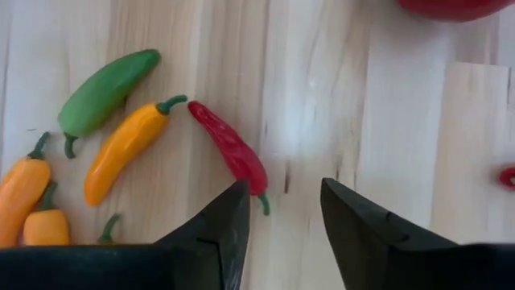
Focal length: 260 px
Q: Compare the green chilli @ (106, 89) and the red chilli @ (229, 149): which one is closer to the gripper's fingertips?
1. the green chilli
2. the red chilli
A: 2
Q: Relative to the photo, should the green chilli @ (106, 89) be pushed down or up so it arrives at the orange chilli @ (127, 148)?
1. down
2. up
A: 1
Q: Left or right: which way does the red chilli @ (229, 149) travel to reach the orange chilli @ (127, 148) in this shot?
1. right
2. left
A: 2
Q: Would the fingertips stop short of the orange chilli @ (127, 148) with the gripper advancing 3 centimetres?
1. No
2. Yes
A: 1
